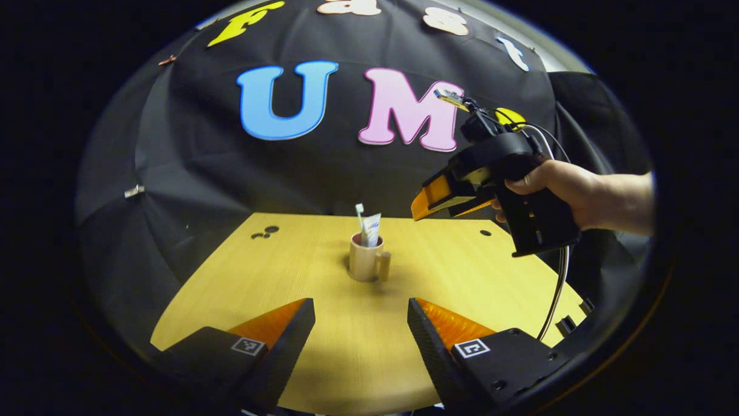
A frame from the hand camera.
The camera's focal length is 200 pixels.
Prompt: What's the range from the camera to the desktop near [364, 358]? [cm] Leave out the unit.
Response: 23.3

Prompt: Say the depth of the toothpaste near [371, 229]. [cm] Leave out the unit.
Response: 40.7

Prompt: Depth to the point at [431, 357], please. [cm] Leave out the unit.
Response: 7.4

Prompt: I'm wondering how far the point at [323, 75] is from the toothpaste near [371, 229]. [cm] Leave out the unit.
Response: 53.5

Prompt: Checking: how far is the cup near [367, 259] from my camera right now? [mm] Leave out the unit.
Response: 412

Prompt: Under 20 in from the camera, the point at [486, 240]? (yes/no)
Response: No.

